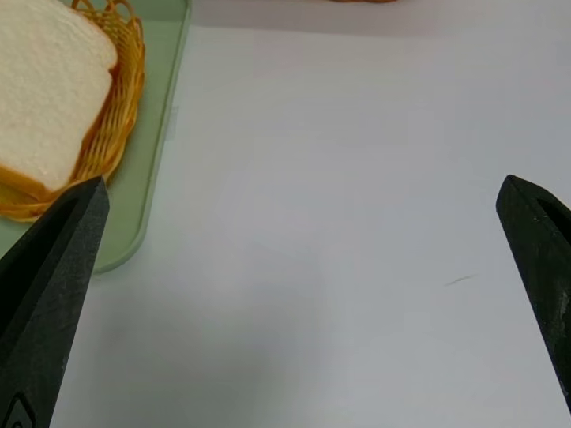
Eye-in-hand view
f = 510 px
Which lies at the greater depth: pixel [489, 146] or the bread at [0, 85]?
pixel [489, 146]
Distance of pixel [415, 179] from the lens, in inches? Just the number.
13.7
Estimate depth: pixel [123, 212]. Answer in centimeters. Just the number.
32.3
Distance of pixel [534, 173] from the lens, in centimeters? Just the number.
35.5
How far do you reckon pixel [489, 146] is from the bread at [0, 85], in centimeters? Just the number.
31.7
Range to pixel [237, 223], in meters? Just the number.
0.326
